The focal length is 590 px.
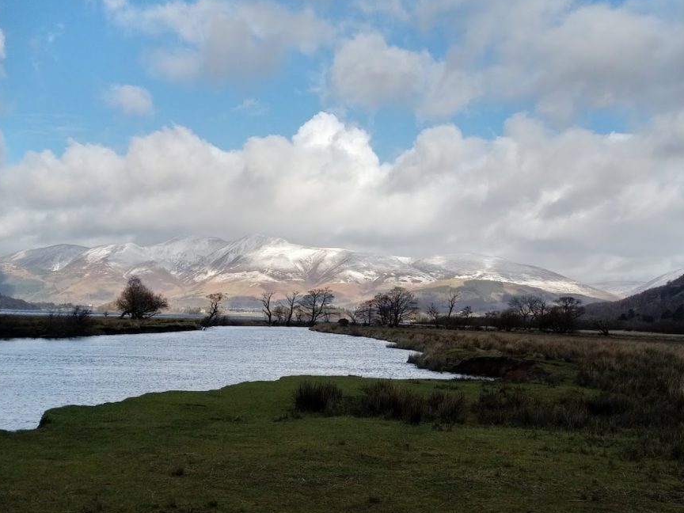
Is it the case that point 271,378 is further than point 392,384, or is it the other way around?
point 271,378

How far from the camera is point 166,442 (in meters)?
15.7

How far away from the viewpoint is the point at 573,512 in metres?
10.5

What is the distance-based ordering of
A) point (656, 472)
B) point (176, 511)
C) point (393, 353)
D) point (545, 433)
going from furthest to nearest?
1. point (393, 353)
2. point (545, 433)
3. point (656, 472)
4. point (176, 511)

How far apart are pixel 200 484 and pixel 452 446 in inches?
274

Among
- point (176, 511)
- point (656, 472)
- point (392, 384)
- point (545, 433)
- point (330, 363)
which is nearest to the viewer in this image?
point (176, 511)

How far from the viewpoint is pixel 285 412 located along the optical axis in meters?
21.4

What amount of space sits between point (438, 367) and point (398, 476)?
118ft

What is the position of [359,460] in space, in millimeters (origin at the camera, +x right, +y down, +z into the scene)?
(394, 4811, 14054)

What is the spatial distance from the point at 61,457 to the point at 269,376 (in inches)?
1049

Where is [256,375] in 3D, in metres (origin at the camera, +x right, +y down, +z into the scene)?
(-5.94, 8.26, 40.92)

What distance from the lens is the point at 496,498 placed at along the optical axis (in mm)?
11220

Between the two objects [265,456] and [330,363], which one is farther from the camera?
[330,363]

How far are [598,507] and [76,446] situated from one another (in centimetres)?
1215

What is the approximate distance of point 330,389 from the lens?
933 inches

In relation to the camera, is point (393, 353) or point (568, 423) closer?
point (568, 423)

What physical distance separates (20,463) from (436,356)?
40.8 metres

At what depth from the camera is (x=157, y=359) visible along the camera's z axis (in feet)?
174

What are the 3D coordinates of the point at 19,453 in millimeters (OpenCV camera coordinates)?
(-7722, 4722, 13961)

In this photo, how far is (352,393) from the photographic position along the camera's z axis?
25.9 metres

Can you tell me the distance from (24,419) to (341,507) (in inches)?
644

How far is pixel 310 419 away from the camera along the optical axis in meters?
19.8

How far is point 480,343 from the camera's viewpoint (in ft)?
209
